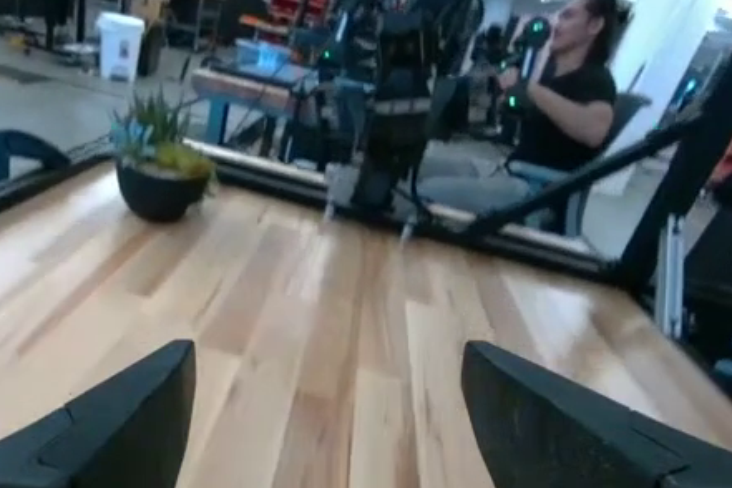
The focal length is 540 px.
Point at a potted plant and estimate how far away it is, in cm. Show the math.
Position in the image: (163, 170)
Edges: (130, 109), (185, 213)
Size in the image = sqrt((185 - 130)**2 + (213 - 109)**2) = 118 px
Real size ~ 12.2 cm
Distance = focal length * real size / size in the image = 540 * 12.2 / 118 = 55.8 cm
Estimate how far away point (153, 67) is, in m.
4.68
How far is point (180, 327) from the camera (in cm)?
42.4
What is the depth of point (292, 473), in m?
0.31
